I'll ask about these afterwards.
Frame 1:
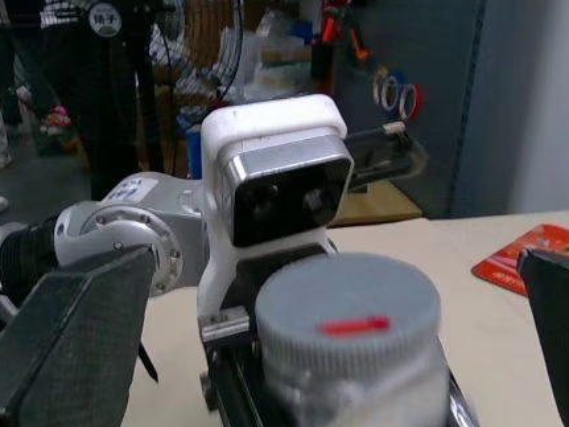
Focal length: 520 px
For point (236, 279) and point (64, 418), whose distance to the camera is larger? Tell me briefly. Looks like point (236, 279).
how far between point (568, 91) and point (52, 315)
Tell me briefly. Somewhere around 1.146 metres.
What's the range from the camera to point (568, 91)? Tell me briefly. Somewhere near 1.020 metres.
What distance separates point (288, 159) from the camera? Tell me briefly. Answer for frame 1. Approximately 0.168 metres.
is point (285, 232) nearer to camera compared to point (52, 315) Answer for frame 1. no
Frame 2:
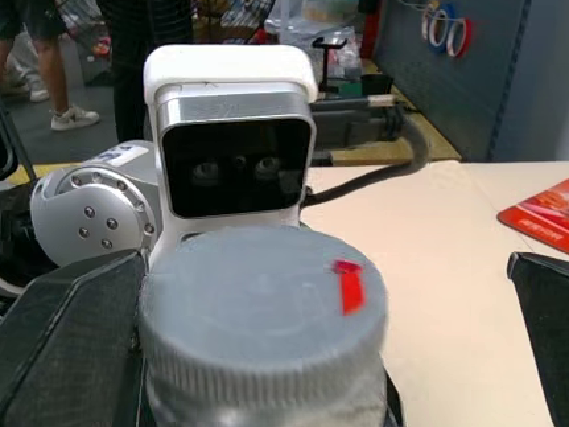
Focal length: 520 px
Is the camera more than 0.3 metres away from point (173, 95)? no
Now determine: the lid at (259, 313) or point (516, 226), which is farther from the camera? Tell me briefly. I'd go with point (516, 226).
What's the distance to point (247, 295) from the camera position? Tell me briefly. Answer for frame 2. Point (247, 295) sits about 0.091 metres away.
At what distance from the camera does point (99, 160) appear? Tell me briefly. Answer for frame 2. About 0.256 metres.
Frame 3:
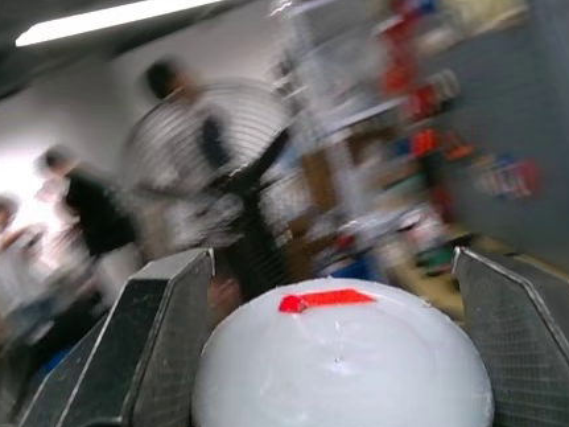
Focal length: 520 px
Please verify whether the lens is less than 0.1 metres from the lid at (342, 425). yes
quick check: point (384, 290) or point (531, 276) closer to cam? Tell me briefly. Pretty sure it's point (531, 276).
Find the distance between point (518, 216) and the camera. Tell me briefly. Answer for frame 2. Maybe 0.569 metres.
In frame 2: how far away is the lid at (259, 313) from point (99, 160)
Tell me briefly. Close to 0.194 metres.
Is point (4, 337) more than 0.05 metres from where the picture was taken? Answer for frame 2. yes
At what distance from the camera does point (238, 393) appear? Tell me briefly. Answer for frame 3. That's 0.078 metres.
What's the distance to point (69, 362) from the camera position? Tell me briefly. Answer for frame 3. The camera is 0.065 metres from point (69, 362).
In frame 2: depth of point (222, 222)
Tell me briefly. It's about 0.176 metres away.
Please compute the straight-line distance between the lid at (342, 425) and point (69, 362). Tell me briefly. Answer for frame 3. About 0.037 metres apart.
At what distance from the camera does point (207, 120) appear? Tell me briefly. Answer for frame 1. Estimated at 0.186 metres.
